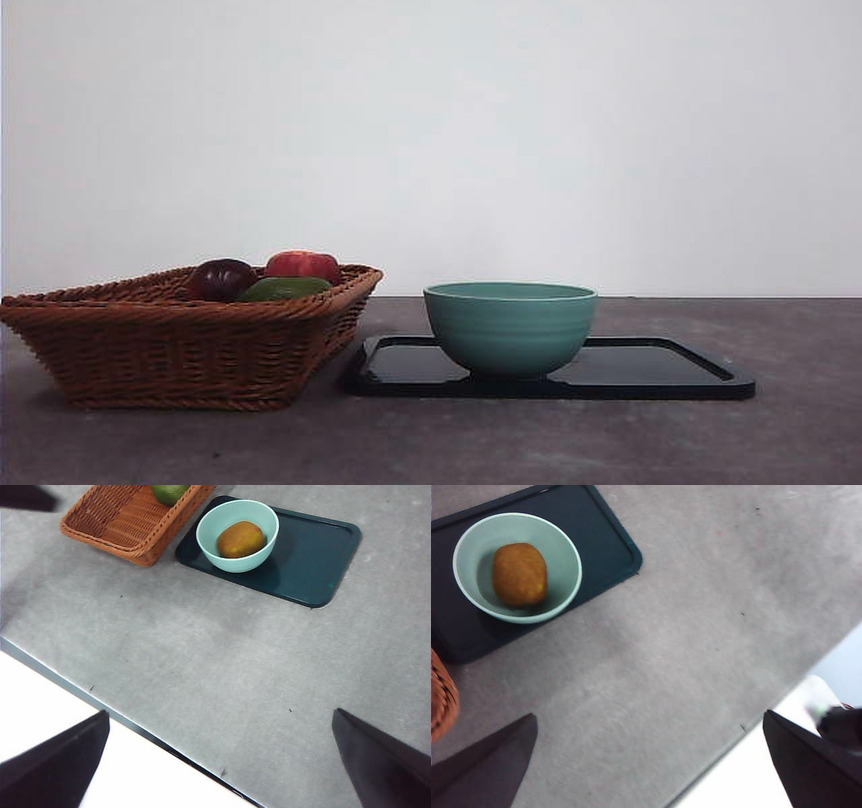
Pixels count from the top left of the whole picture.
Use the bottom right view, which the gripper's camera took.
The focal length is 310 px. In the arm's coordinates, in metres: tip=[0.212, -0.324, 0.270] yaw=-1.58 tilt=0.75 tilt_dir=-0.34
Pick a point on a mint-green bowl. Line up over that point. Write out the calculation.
Mint-green bowl: at (566, 559)
Spot straight below the gripper: (591, 743)
Error right in the picture ≈ -0.044 m
Error up in the picture ≈ 0.200 m
Picture right, in the arm's axes = (cos(yaw), sin(yaw)) = (cos(-1.58), sin(-1.58)) = (-0.009, -1.000)
Picture up, in the arm's axes = (-sin(yaw), cos(yaw)) = (1.000, -0.009)
Move = error right × picture right + error up × picture up = -0.044 × (-0.009, -1.000) + 0.200 × (1.000, -0.009) = (0.200, 0.042) m
New position = tip + move = (0.212, -0.324) + (0.200, 0.042) = (0.412, -0.282) m
Distance to move = √(0.200² + 0.042²) = 0.204 m
Lined up before the move (within 0.02 m)? 0.204 ≥ 0.02, so no
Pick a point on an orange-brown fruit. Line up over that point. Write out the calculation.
Orange-brown fruit: at (519, 573)
Spot straight below the gripper: (591, 743)
Error right in the picture ≈ -0.090 m
Error up in the picture ≈ 0.169 m
Picture right, in the arm's axes = (cos(yaw), sin(yaw)) = (cos(-1.58), sin(-1.58)) = (-0.009, -1.000)
Picture up, in the arm's axes = (-sin(yaw), cos(yaw)) = (1.000, -0.009)
Move = error right × picture right + error up × picture up = -0.090 × (-0.009, -1.000) + 0.169 × (1.000, -0.009) = (0.170, 0.088) m
New position = tip + move = (0.212, -0.324) + (0.170, 0.088) = (0.382, -0.236) m
Distance to move = √(0.170² + 0.088²) = 0.191 m
Lined up before the move (within 0.02 m)? 0.191 ≥ 0.02, so no
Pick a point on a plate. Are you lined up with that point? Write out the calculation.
Plate: at (602, 532)
Spot straight below the gripper: (591, 743)
Error right in the picture ≈ -0.002 m
Error up in the picture ≈ 0.276 m
Picture right, in the arm's axes = (cos(yaw), sin(yaw)) = (cos(-1.58), sin(-1.58)) = (-0.009, -1.000)
Picture up, in the arm's axes = (-sin(yaw), cos(yaw)) = (1.000, -0.009)
Move = error right × picture right + error up × picture up = -0.002 × (-0.009, -1.000) + 0.276 × (1.000, -0.009) = (0.276, 0.000) m
New position = tip + move = (0.212, -0.324) + (0.276, 0.000) = (0.488, -0.324) m
Distance to move = √(0.276² + 0.000²) = 0.276 m
Lined up (within 0.02 m)? 0.276 ≥ 0.02, so no
